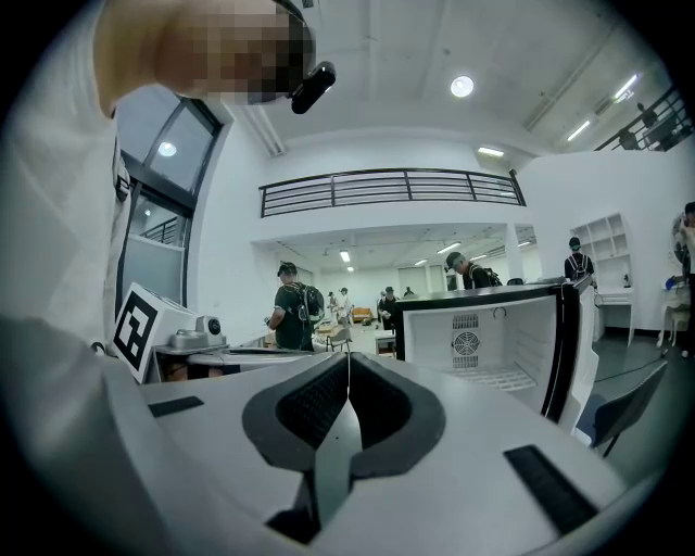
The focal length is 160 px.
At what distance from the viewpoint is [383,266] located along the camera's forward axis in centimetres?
514.5

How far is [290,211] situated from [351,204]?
49.65 inches

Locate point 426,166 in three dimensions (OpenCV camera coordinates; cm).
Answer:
(166.3, -229.2, 295.4)

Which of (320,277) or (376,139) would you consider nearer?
(376,139)

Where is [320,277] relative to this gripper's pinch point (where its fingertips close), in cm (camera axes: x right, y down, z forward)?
(-86.0, 5.4, 507.0)

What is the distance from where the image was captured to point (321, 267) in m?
5.213

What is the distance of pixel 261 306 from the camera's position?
3.236 meters

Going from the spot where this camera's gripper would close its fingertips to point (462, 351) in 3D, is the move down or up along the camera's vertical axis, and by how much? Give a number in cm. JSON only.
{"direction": "down", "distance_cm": 21.2}

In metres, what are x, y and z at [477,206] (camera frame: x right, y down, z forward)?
(2.614, -1.363, 2.696)

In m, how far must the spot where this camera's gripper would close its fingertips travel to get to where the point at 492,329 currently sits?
0.607

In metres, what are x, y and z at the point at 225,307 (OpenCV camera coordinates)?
(-1.969, 0.543, 2.257)

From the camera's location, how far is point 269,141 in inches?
114.76

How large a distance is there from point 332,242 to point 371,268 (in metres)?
1.766

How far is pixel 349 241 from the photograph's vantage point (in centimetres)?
385.8

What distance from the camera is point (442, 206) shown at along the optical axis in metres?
2.772

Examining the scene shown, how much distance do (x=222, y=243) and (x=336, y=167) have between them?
263.0 centimetres

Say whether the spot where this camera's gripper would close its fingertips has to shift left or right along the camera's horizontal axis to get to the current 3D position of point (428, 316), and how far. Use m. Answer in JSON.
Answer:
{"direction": "right", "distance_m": 0.289}

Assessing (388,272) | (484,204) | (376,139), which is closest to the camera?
(484,204)

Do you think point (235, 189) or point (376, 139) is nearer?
point (235, 189)

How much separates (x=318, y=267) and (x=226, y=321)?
328.5 centimetres

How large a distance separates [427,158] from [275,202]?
3.465m

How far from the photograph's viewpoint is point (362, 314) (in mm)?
4924

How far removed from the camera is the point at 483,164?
9.354ft

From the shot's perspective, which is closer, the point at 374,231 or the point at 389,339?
the point at 389,339

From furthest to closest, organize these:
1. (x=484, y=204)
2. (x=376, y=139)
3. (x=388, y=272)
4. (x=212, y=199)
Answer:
(x=388, y=272) > (x=376, y=139) > (x=484, y=204) > (x=212, y=199)

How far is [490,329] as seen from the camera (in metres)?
0.437

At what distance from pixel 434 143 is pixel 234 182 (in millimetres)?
4368
